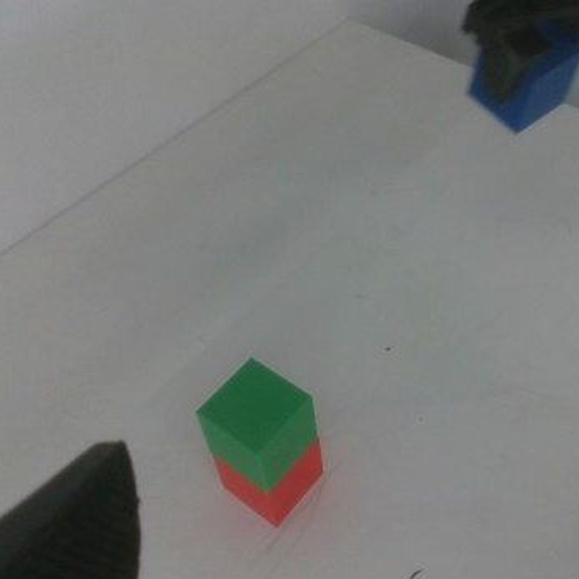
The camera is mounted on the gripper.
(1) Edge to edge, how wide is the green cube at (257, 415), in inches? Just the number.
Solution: 2.5
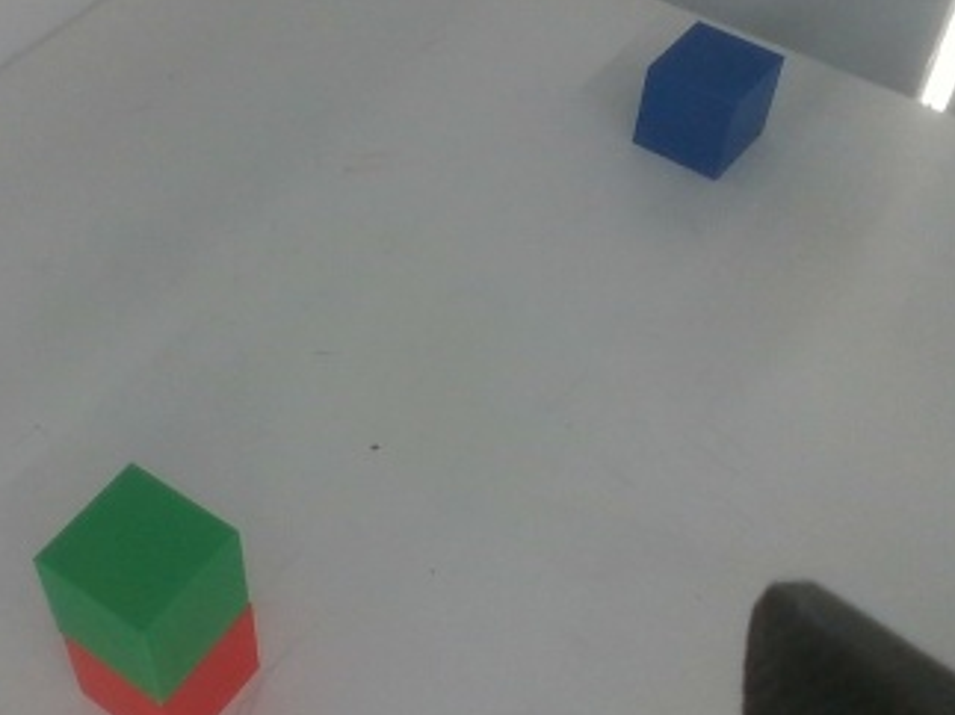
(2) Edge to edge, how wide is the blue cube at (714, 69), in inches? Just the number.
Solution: 2.6
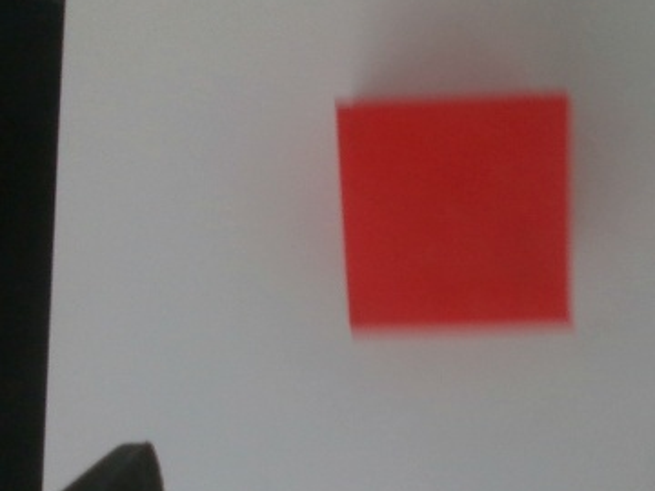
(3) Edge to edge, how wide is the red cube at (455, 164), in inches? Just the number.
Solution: 1.8
